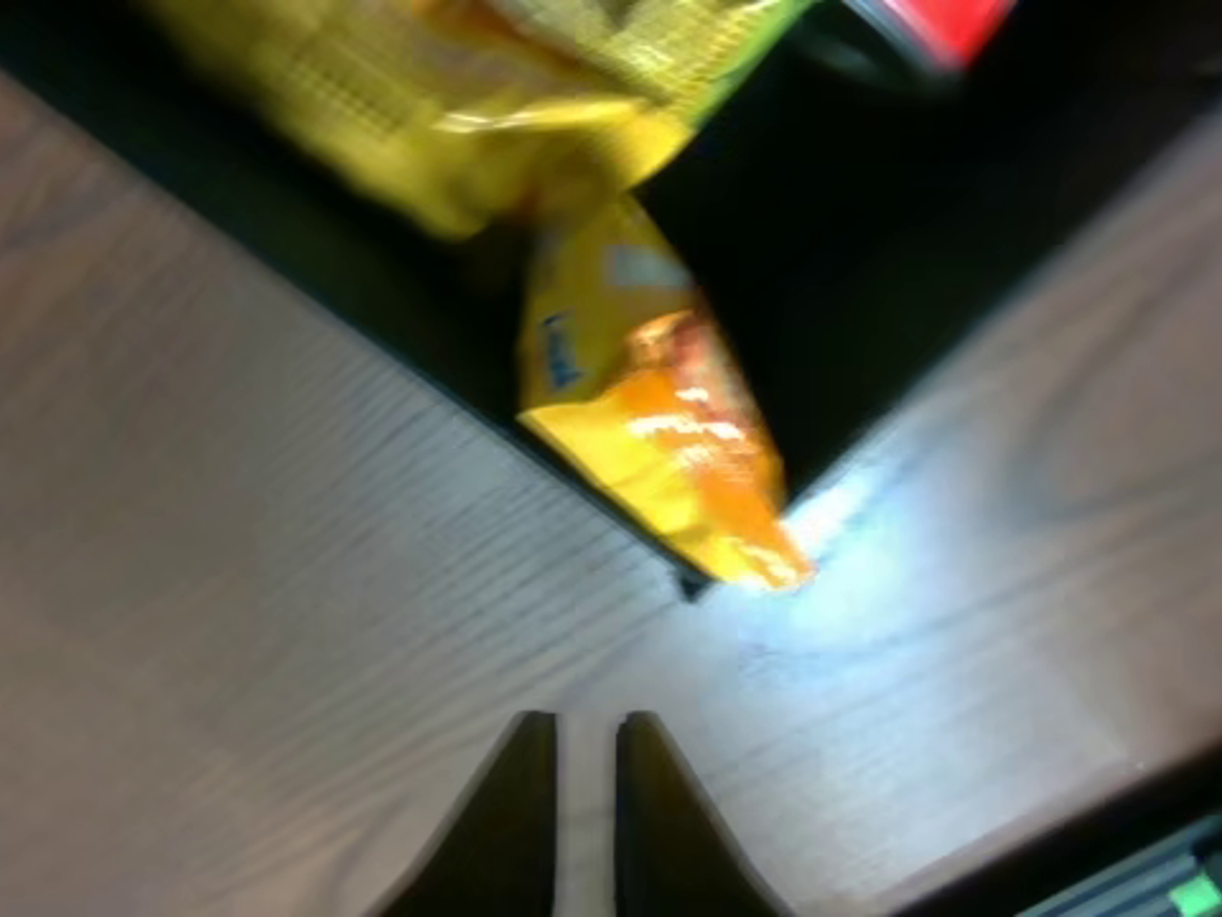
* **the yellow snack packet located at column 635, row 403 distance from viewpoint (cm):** 13
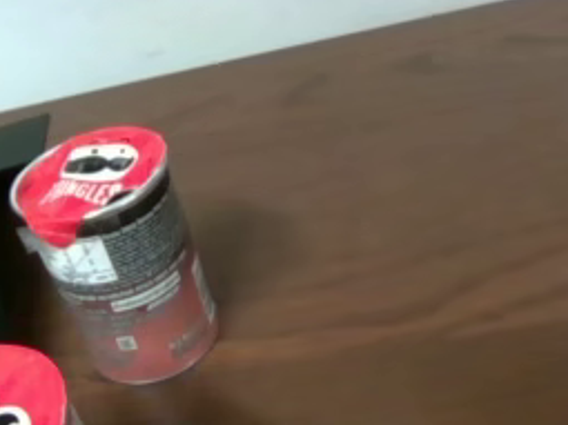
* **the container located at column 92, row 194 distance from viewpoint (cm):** 29
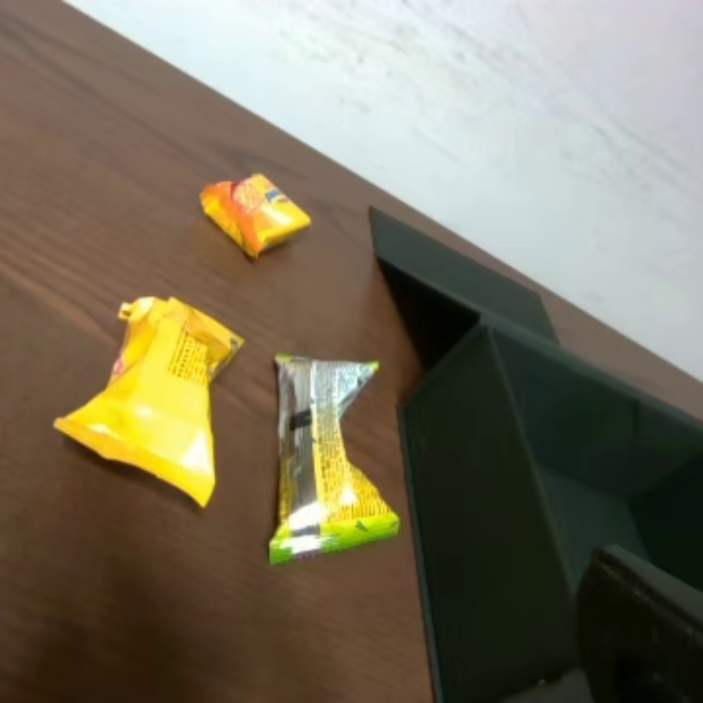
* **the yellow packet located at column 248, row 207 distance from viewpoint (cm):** 41
